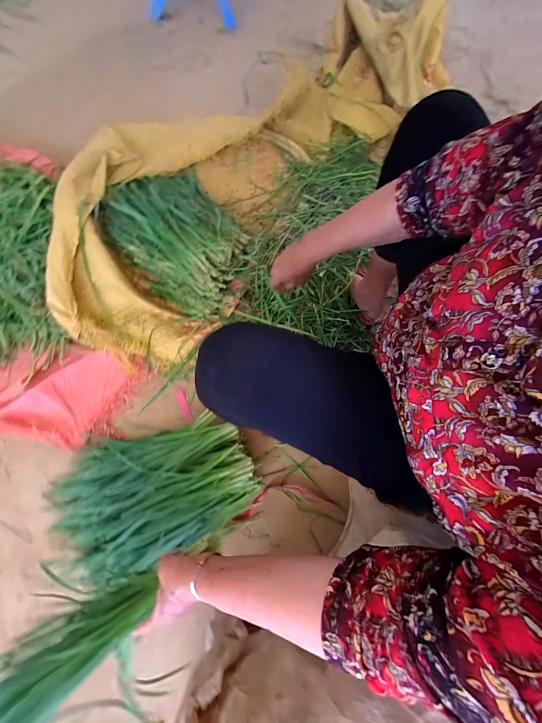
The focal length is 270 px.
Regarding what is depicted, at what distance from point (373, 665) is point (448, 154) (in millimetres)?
529

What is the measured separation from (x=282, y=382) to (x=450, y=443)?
0.21 metres

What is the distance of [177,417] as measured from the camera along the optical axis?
0.76 metres

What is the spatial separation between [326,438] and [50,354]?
783 mm

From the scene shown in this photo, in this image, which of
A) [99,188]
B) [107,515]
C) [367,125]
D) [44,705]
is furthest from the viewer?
[367,125]

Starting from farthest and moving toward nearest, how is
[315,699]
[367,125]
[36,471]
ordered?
[367,125]
[36,471]
[315,699]

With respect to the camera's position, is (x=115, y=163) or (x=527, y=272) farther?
(x=115, y=163)

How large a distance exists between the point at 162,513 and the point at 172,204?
0.81m

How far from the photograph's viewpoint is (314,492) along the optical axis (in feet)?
2.35

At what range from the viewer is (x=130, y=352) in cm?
75.9

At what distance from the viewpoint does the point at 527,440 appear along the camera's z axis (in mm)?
183

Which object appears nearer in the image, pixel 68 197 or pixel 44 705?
pixel 44 705

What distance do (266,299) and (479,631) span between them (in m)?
0.73

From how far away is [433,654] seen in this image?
7.77 inches

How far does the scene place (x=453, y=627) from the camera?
0.19 meters

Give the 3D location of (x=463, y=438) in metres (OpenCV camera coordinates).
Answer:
(0.160, 0.064, 0.228)

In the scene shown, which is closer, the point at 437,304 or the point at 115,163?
the point at 437,304

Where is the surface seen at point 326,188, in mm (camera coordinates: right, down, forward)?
(175, -545, 865)

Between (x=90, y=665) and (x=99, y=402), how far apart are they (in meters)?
0.53

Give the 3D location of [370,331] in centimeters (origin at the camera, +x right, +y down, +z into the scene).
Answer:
(30.1, -9.1, 83.2)

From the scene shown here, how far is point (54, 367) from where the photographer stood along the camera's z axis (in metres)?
0.74

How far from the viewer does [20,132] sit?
39.37 inches

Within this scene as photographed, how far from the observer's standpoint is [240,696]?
0.43 meters
